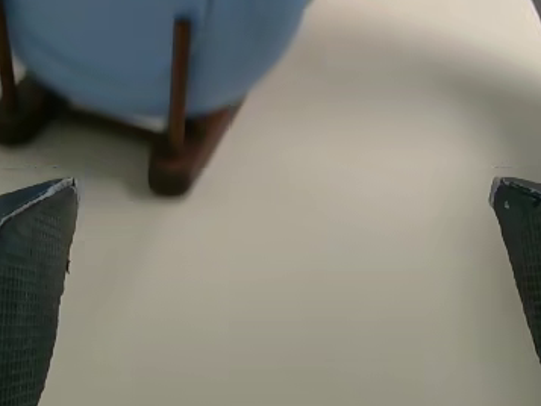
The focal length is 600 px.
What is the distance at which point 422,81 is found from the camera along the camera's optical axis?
0.42 metres

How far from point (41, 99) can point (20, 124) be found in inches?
0.79

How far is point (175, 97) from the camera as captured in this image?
26.8 centimetres

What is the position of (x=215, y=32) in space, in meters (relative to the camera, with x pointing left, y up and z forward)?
(0.024, 0.073, 0.249)

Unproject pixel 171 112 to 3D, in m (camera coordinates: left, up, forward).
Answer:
(0.046, 0.042, 0.275)

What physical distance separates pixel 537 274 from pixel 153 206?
225 mm

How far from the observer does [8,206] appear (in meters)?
0.08

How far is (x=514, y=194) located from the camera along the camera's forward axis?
3.68 inches

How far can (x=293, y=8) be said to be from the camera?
246 mm

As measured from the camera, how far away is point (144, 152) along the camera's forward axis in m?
0.32

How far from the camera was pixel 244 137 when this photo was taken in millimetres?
343

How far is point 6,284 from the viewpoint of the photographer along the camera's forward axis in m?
0.07

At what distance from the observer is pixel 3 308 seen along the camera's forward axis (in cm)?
7.1

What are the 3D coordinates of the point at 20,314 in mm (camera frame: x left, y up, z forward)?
(32, -14, 76)

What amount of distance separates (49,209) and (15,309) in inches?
0.66
